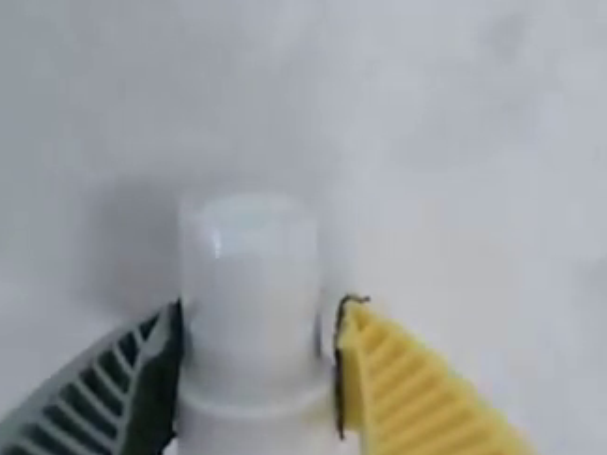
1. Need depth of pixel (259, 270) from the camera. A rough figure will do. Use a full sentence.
The camera is separated from pixel (259, 270) by 4 in.
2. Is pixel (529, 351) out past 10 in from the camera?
No.
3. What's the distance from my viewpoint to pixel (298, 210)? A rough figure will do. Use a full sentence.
The distance from the camera to pixel (298, 210) is 5 in.
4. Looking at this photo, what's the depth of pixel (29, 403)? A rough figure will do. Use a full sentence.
The scene depth at pixel (29, 403) is 4 in.
